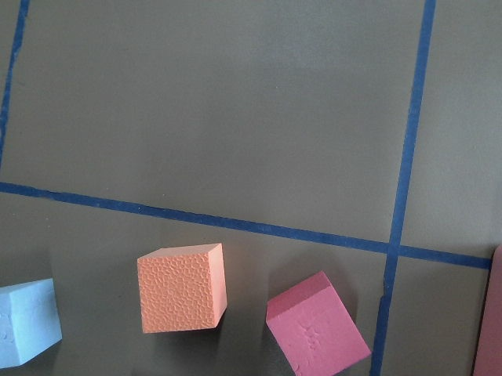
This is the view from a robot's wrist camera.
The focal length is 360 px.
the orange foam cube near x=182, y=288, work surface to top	6 centimeters
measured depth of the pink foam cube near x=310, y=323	28 centimeters
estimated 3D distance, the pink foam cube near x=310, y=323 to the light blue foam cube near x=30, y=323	24 centimeters
